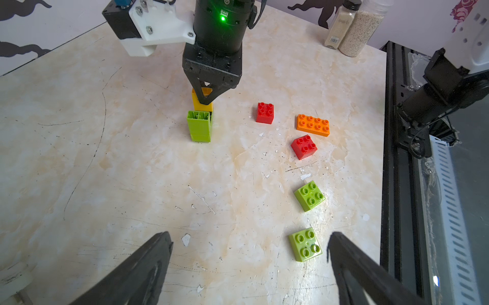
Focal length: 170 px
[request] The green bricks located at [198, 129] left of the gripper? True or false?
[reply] true
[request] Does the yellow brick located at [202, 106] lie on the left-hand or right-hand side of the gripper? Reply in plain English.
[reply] From what I can see, left.
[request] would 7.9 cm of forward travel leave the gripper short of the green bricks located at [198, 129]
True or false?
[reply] true
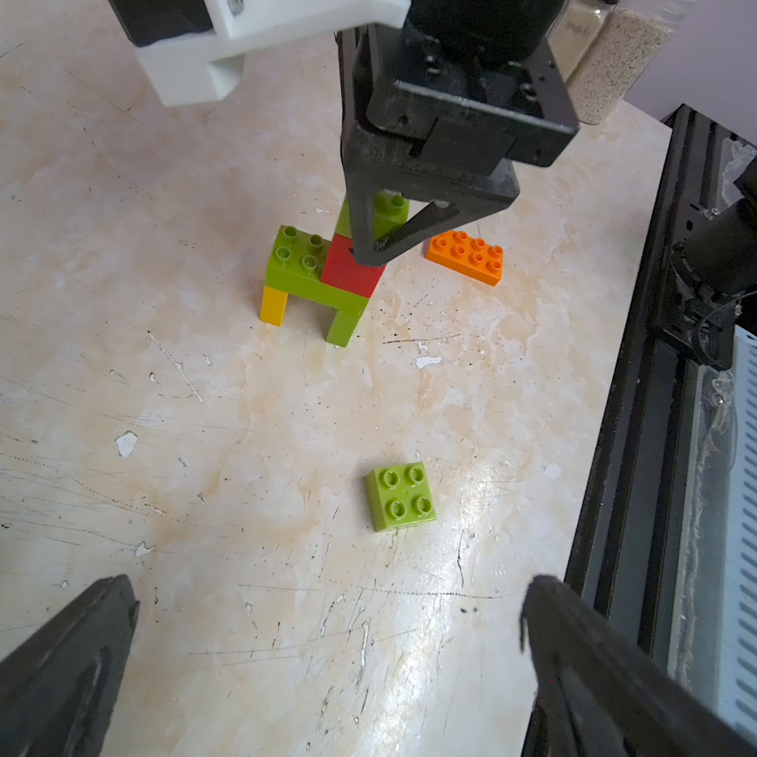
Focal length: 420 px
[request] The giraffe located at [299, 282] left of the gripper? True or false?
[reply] true
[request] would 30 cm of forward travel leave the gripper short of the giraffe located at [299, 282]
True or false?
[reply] false
